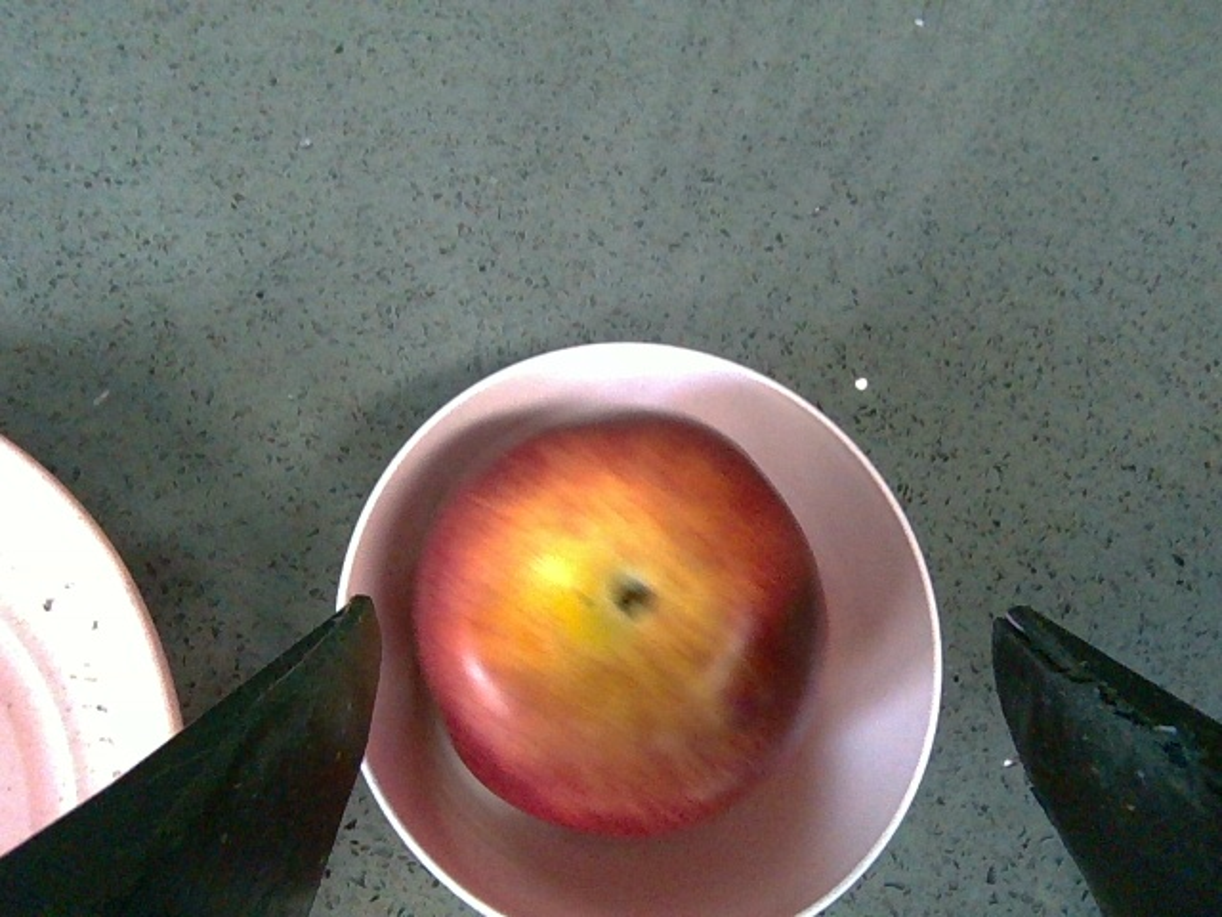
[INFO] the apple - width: 7 cm
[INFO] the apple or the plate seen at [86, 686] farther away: the plate
